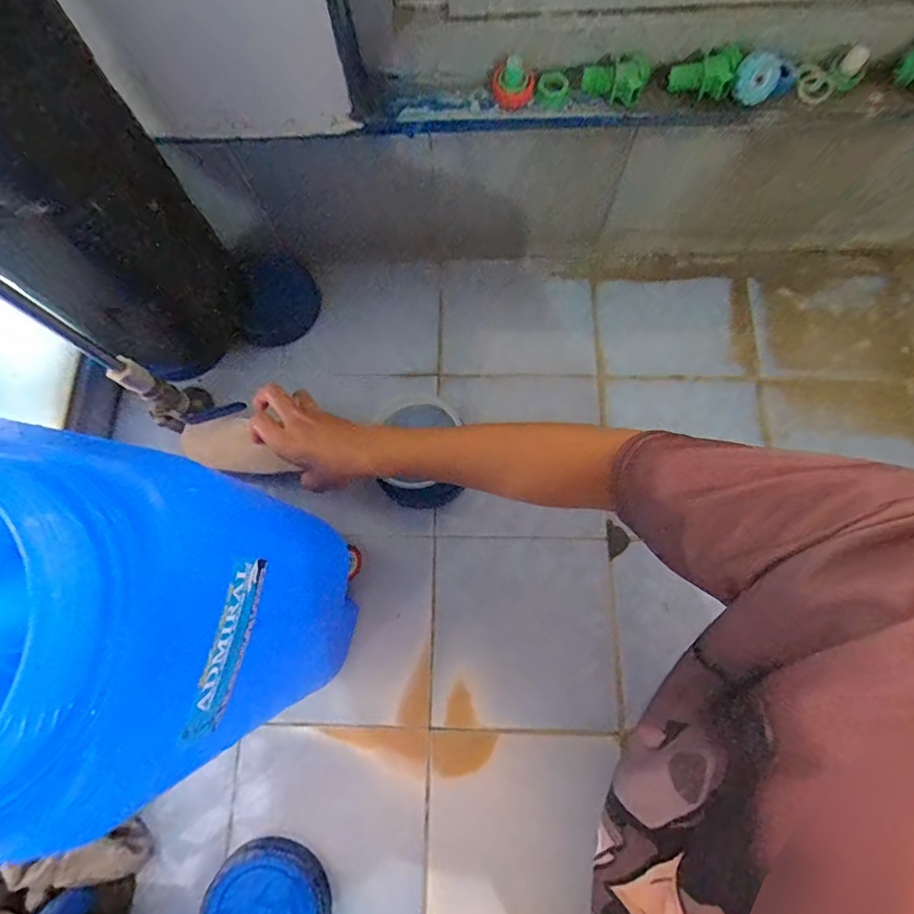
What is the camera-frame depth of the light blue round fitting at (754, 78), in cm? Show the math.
Opposite edges: (754, 50), (754, 106)
True span parallel to the image plane: about 5.0 cm
Span in pixels = 106 - 50 = 56 px
Focal length: about 490 px
Distance from the camera = focal length * true span / span in pixels = 490 * 5.0 / 56 = 43.8 cm
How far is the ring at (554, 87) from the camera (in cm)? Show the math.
Opposite edges: (553, 70), (553, 109)
True span parallel to the image plane: about 3.7 cm
Span in pixels = 109 - 70 = 39 px
Distance from the camera = focal length * true span / span in pixels = 490 * 3.7 / 39 = 46.5 cm
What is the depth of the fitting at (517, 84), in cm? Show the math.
Opposite edges: (512, 55), (512, 111)
True span parallel to the image plane: about 5.3 cm
Span in pixels = 111 - 55 = 56 px
Distance from the camera = focal length * true span / span in pixels = 490 * 5.3 / 56 = 46.4 cm
